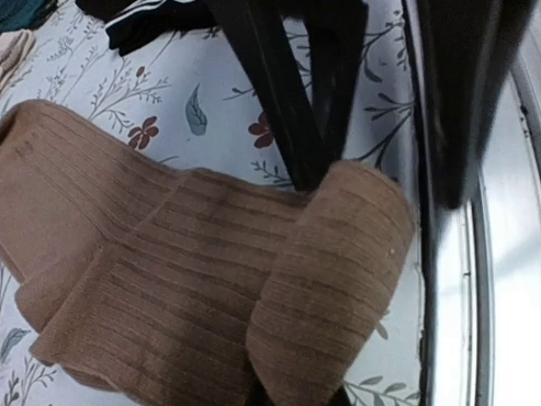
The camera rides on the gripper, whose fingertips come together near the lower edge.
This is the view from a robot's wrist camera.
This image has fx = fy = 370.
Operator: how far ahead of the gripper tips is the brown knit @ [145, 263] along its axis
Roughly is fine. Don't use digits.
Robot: four centimetres
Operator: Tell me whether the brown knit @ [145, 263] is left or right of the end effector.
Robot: left
